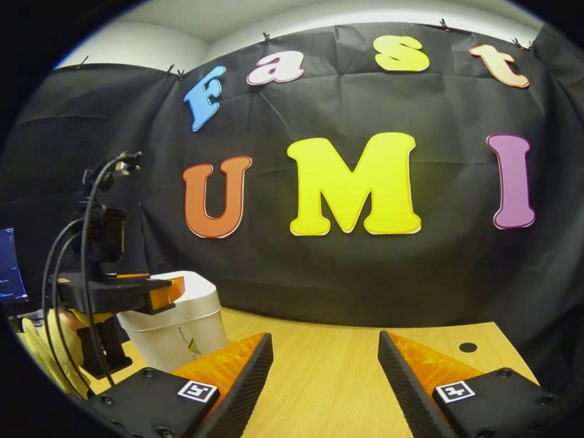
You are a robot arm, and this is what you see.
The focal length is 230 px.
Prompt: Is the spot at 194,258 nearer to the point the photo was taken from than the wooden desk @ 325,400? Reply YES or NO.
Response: NO

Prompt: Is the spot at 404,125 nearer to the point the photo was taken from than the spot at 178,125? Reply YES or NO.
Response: YES

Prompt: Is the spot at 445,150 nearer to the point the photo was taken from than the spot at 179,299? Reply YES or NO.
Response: NO

